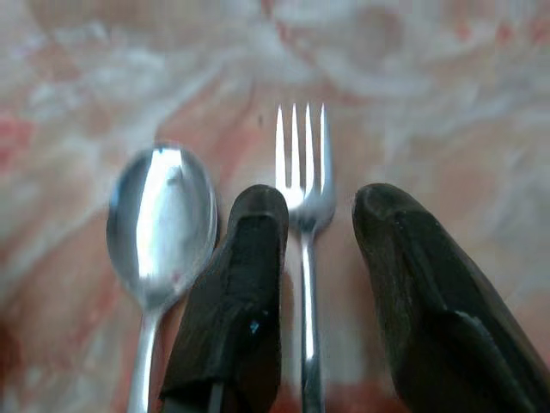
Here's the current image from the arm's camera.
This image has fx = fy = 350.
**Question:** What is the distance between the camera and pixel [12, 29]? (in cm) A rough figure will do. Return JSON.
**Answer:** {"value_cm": 24}

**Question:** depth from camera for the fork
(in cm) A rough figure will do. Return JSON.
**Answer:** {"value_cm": 13}

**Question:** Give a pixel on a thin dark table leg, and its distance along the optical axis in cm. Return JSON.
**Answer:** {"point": null, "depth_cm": null}

